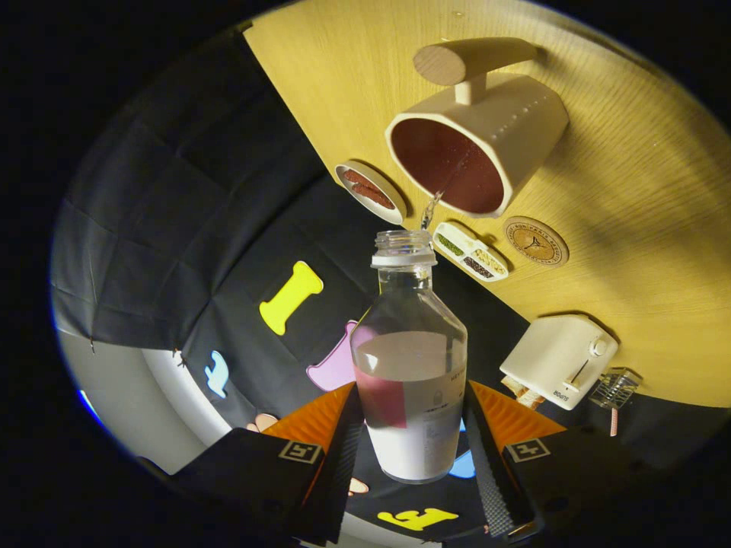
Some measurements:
[INFO] d_depth(the spot at 593,294, the spot at 419,135) (centimetres): 11.1
[INFO] d(the spot at 470,308, the spot at 384,150) (centimetres): 55.9
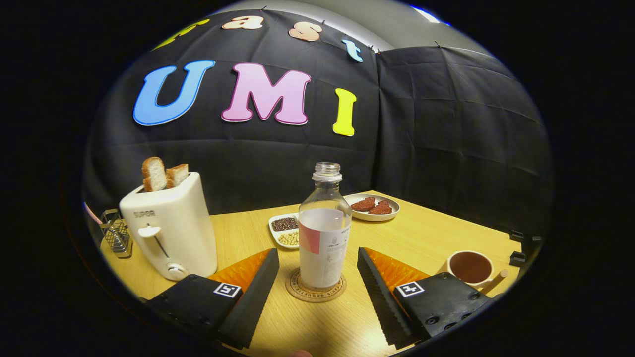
[INFO] d_depth(the spot at 349,105, the spot at 356,250) (centimetres): 51.8
[INFO] d(the spot at 293,76, the spot at 349,105) (centimetres): 39.5
